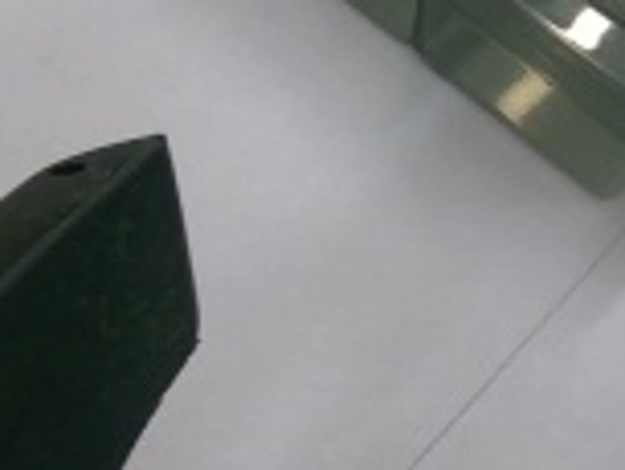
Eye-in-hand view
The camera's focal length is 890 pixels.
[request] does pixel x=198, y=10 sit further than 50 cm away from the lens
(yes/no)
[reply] no
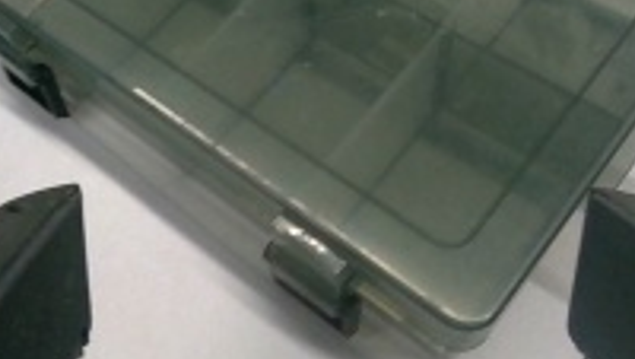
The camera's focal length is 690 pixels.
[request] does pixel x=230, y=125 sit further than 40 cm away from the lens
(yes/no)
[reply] no
